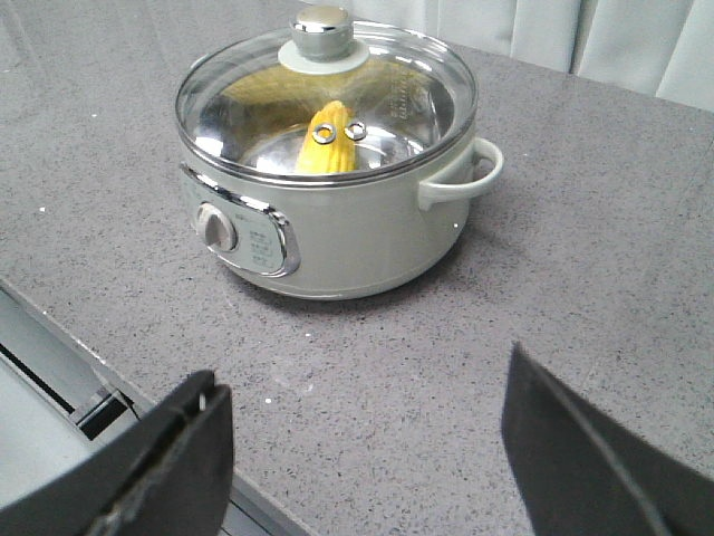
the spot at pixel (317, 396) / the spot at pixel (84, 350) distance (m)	0.196
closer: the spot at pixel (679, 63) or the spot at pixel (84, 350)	spot at pixel (84, 350)
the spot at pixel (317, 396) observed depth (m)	0.399
